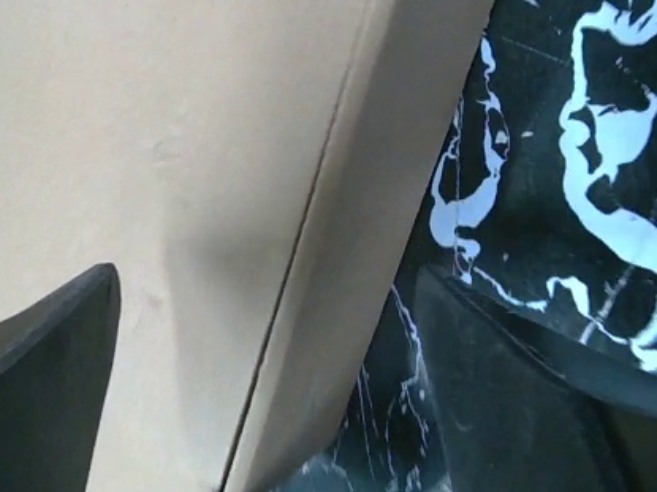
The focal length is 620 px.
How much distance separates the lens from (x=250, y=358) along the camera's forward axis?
6.10 inches

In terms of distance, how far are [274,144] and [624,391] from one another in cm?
8.9

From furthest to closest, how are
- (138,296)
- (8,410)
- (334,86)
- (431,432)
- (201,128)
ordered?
(431,432)
(138,296)
(201,128)
(334,86)
(8,410)

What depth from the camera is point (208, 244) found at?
0.516 ft

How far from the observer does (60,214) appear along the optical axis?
0.189 meters

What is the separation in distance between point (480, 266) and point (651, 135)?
0.057 meters

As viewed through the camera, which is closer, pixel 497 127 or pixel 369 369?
pixel 497 127

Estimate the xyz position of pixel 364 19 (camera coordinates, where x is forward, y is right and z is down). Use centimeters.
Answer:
(12.6, 0.7, -4.7)

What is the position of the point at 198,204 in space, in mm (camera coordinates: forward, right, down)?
(157, -33, -11)

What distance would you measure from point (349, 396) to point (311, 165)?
10.6 centimetres

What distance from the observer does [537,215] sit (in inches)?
7.04

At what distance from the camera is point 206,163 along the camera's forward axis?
0.154 m

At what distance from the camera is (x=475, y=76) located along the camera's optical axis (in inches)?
7.15

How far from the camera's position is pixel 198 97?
0.499ft

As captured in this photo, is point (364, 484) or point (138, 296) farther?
point (364, 484)

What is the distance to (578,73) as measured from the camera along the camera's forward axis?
0.168m

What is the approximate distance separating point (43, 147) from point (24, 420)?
121 millimetres

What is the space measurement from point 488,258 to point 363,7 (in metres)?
0.091

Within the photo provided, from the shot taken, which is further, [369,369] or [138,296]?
[369,369]

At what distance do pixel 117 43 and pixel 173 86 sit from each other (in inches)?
0.99

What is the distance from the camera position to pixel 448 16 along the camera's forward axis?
0.498ft

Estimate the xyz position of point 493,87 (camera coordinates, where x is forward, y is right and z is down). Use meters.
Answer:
(0.180, 0.047, -0.046)

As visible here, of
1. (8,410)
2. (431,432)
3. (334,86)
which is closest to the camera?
(8,410)
